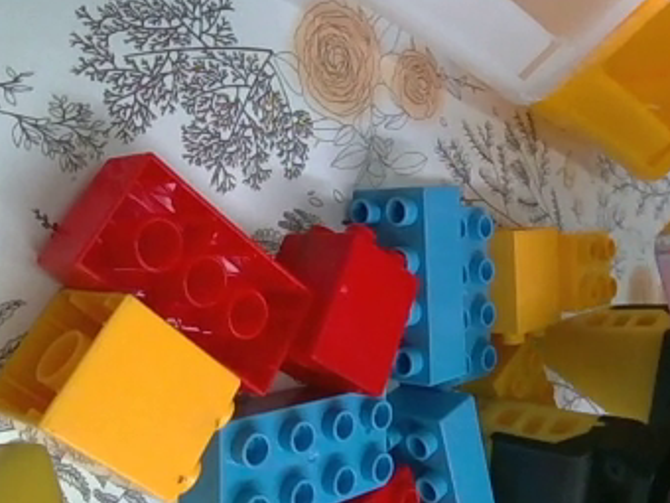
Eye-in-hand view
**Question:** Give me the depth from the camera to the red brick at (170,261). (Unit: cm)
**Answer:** About 19 cm from the camera.

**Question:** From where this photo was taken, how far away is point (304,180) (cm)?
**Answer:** Depth: 25 cm.

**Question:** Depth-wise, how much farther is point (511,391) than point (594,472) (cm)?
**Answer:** Something like 5 cm.

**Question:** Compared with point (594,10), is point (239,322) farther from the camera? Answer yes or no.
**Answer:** no

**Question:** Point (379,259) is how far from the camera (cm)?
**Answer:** I'd estimate 23 cm.

